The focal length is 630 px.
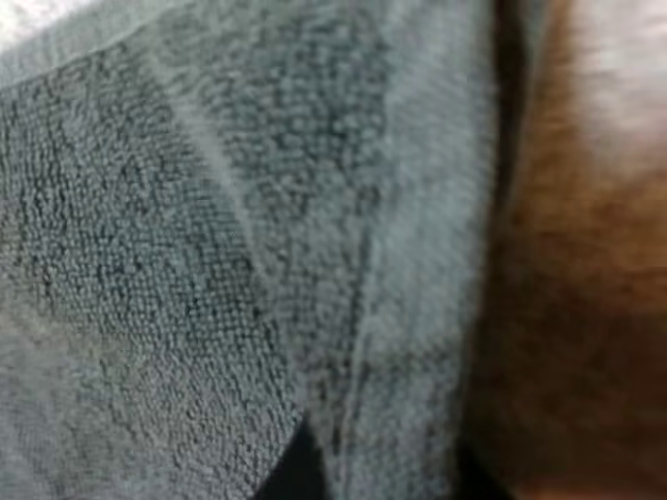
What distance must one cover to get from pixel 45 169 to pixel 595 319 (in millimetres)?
132

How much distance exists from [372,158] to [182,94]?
2.06 inches

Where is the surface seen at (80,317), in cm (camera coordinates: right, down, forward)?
(-6.9, 1.5, 16.9)

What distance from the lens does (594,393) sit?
0.322 ft

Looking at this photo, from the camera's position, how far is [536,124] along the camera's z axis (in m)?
0.092

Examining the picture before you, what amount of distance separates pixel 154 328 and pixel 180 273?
0.019m

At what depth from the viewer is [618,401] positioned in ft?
0.317

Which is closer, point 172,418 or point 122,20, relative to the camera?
point 122,20

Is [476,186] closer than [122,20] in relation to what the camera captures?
Yes

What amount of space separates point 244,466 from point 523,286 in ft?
0.288

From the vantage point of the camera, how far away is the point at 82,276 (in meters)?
0.164

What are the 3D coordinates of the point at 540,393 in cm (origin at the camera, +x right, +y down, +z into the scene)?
(3.2, 2.2, 10.3)

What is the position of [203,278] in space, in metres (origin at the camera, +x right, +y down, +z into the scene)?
(-0.031, 0.004, 0.144)

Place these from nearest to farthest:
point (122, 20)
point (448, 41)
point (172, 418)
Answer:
point (448, 41), point (122, 20), point (172, 418)

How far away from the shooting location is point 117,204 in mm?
151

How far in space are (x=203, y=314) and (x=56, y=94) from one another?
0.204 feet

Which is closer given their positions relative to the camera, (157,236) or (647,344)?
(647,344)

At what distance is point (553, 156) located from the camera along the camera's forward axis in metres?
0.092

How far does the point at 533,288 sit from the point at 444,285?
1.4cm

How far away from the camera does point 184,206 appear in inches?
5.55

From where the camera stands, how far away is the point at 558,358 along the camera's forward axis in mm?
99

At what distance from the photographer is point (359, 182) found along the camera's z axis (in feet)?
0.323

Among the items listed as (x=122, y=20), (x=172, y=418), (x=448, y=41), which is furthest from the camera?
(x=172, y=418)
